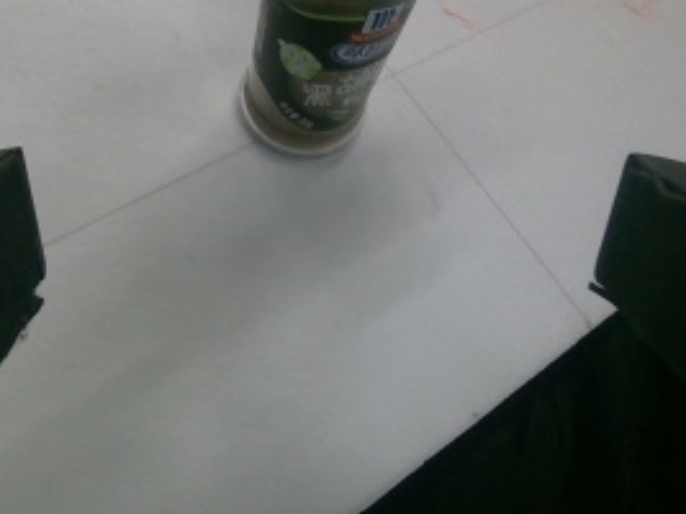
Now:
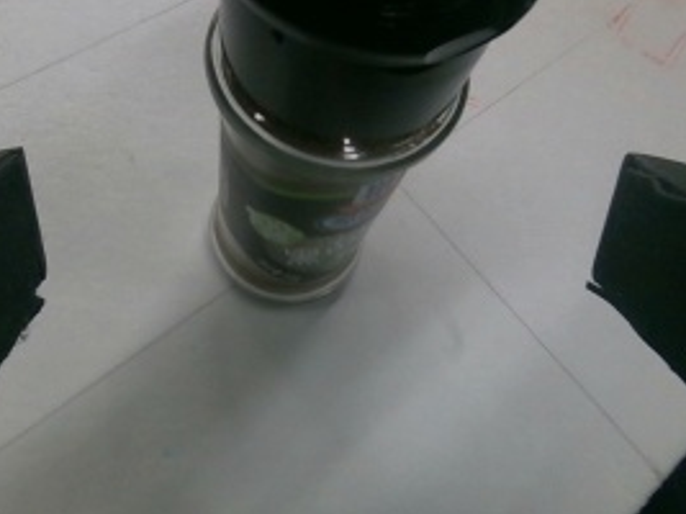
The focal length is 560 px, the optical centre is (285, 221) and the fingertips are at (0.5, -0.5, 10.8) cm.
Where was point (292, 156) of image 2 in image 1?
out of view
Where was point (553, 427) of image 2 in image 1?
[508, 280]
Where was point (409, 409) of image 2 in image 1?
[390, 251]
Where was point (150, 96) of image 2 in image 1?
out of view
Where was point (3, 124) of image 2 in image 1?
out of view
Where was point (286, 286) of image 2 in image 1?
[299, 136]
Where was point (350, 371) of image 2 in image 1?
[345, 217]
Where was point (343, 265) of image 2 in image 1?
[347, 122]
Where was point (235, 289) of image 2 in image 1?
[256, 143]
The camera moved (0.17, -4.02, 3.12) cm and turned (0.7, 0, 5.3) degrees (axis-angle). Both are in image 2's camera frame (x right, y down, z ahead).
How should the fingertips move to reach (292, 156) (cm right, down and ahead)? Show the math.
Match in image 1: out of view, so can't triangulate
Depth ≈ 8.4 cm
Right of the camera = (x − centre x) × depth / focal length = (292 − 285) × 8.4 / 560 = 0.1 cm
Down from the camera = (y − centre y) × depth / focal length = (156 − 221) × 8.4 / 560 = -1.0 cm
Offset = (right, down, depth) − fingertips = (0.1, -1.0, 8.4) − (0.5, -0.5, 10.8) = (-0.4, -0.5, -2.4) cm
Between the fingers? maybe
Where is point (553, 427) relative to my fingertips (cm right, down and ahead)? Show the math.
Match in image 1: (508, 280)
Lens distortion: small
With the camera's turn undone = (508, 280) rotated by (-0.7, 0, -5.3) degrees = (513, 266)
Disparity in y = 266 − 427 = -161 px
Pixels from centre = 266 − 221 = 45 px
Depth = (focal length × move down − pixels from centre × move ahead) / disparity = (560 × (-4.02) − 45 × 3.12) / (-161) = (-2251.2 − 140.4) / (-161) = -2391.6 / (-161) = 14.9 cm
Right of the camera = (x − centre x) × depth / focal length = (553 − 285) × 14.9 / 560 = 7.1 cm
Down from the camera = (y − centre y) × depth / focal length = (427 − 221) × 14.9 / 560 = 5.5 cm
Offset = (right, down, depth) − fingertips = (7.1, 5.5, 14.9) − (0.5, -0.5, 10.8) = (6.6, 6.0, 4.1) cm
Between the fingers? no
